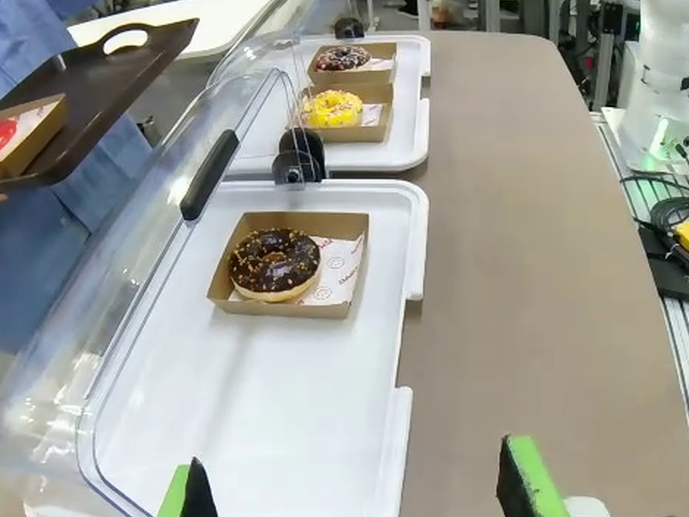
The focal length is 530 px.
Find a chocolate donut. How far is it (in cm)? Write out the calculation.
Location: (275, 262)
Endpoints: (229, 265), (319, 265)
Size in pixels = 319 − 229 = 90 px
Physical size ≈ 8.9 cm
Depth = focal length × physical size ÷ size in pixels = 530 × 8.9 ÷ 90 = 52.4 cm
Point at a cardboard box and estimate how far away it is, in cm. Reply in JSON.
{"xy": [351, 226], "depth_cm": 56.1}
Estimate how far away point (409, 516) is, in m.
0.368
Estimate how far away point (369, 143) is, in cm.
68.7
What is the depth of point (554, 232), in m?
0.543
